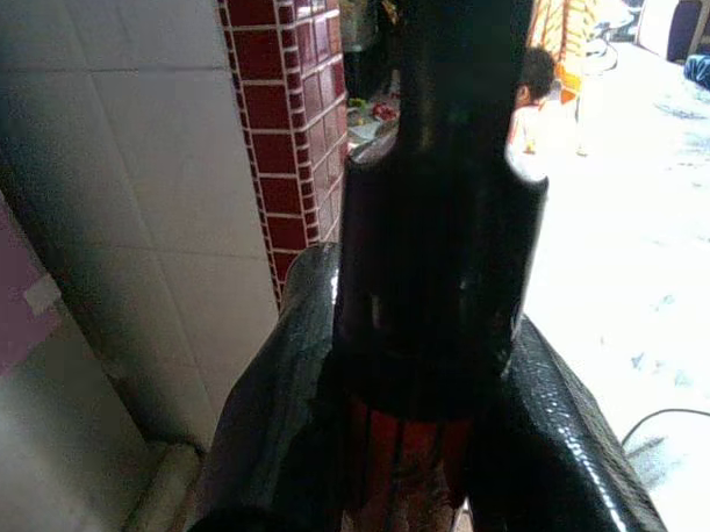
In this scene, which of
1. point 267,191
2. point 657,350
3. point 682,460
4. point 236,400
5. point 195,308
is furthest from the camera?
point 657,350

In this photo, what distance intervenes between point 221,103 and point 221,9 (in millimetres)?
87

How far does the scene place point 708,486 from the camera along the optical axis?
2.648ft

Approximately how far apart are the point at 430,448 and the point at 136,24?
517 mm

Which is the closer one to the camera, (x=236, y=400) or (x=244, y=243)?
(x=236, y=400)

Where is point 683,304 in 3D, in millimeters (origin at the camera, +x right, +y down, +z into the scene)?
(819, 97, 1157)

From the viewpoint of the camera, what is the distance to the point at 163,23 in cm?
44.7

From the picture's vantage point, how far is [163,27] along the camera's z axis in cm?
45.0

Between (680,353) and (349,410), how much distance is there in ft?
4.020

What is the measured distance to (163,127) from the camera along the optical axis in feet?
1.693

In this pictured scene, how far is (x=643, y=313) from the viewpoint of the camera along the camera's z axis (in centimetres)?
114.7

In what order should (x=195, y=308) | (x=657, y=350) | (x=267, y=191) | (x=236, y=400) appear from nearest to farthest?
(x=236, y=400) < (x=267, y=191) < (x=195, y=308) < (x=657, y=350)

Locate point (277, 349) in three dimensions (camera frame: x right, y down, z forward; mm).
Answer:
(-10, 11, 64)

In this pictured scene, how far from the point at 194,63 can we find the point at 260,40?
77 mm

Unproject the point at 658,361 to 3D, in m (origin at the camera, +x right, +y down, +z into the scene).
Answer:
(0.667, 0.211, 1.023)

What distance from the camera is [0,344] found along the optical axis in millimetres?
515

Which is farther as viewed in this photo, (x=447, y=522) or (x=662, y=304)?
(x=662, y=304)

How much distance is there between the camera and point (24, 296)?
541mm

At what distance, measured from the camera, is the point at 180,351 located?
753mm

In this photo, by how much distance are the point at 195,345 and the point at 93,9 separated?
0.460m

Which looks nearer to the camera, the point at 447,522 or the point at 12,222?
the point at 447,522

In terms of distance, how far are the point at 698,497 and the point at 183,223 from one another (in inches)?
36.99

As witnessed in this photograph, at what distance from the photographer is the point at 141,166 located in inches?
21.95
